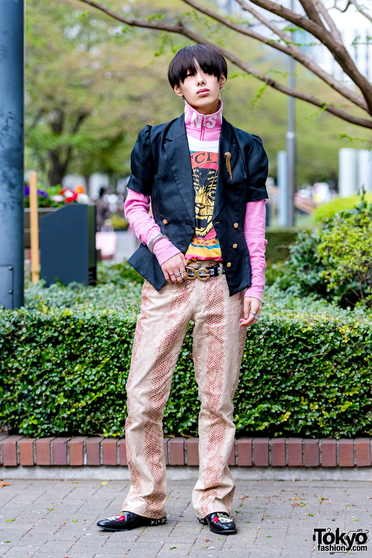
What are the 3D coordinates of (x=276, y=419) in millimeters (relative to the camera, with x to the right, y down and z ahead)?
(519, 803, 7166)

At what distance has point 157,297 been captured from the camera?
18.4 ft

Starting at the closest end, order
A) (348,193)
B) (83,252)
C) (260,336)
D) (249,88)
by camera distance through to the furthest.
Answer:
1. (260,336)
2. (83,252)
3. (348,193)
4. (249,88)

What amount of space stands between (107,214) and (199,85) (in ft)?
95.8

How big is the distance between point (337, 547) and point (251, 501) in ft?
3.86

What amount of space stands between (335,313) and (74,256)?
4.34 m

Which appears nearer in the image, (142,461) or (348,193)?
(142,461)

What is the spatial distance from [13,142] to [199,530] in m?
2.93

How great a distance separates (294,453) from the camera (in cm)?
712

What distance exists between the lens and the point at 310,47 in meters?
9.91

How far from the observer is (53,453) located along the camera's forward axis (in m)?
7.33

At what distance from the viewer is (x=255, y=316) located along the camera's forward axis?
18.6 ft

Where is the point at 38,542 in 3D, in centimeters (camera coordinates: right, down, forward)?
(-66, 118, 562)

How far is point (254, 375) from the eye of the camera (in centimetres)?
711

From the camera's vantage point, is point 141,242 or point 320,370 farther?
point 320,370

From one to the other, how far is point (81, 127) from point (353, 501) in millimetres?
45639

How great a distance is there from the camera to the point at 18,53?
7629 mm

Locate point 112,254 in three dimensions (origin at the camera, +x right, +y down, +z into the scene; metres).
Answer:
(-1.54, -0.51, 26.40)

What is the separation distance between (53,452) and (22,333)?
2.36 ft

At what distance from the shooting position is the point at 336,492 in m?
6.73

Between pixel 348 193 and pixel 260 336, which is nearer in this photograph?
pixel 260 336

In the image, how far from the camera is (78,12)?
124 feet

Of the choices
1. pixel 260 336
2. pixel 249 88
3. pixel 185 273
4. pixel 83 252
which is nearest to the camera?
pixel 185 273
